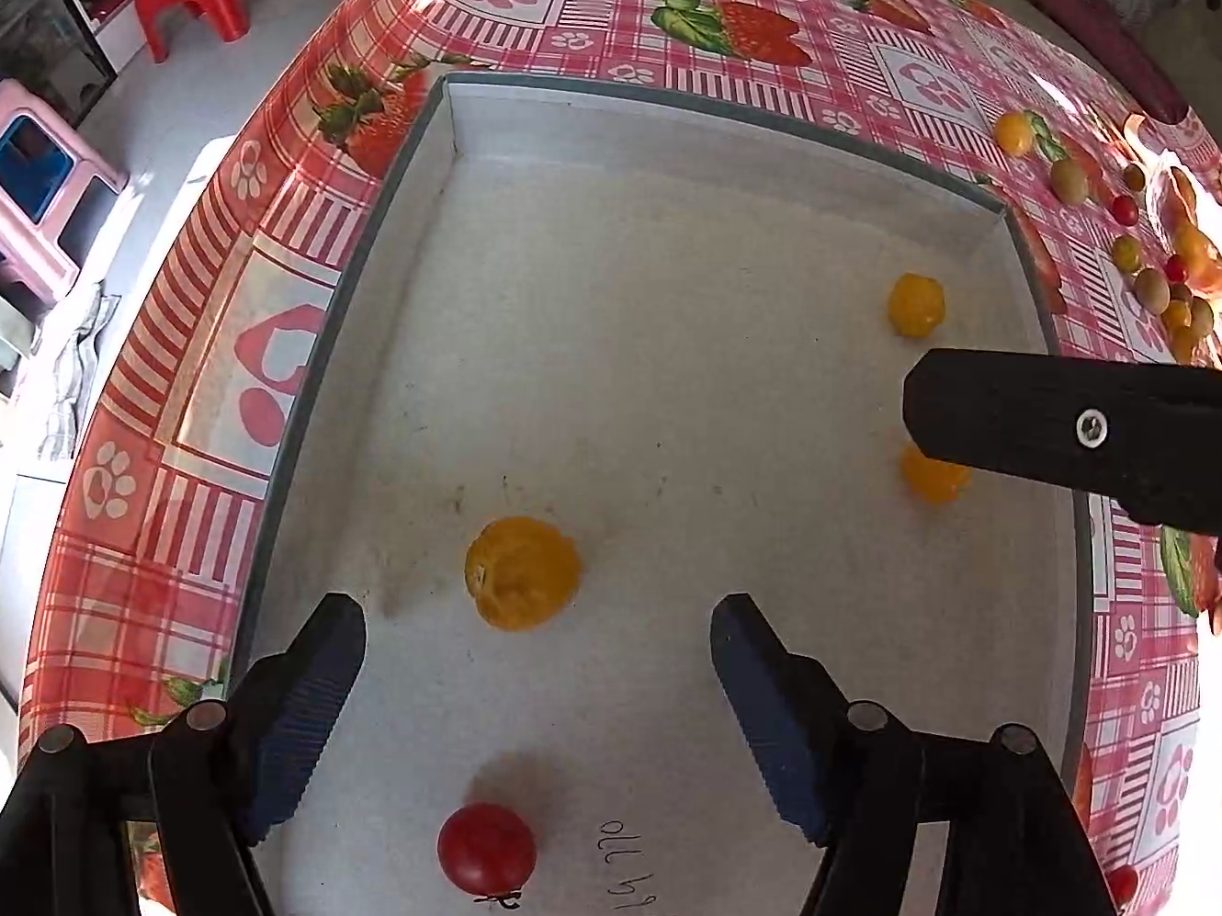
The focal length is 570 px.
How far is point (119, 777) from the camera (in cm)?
5.7
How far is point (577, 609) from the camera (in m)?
0.130
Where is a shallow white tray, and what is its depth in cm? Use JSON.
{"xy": [716, 100], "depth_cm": 14.6}
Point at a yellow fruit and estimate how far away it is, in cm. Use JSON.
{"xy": [523, 573], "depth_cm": 11.3}
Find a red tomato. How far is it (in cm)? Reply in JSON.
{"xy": [488, 846], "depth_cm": 9.6}
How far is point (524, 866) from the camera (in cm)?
9.7
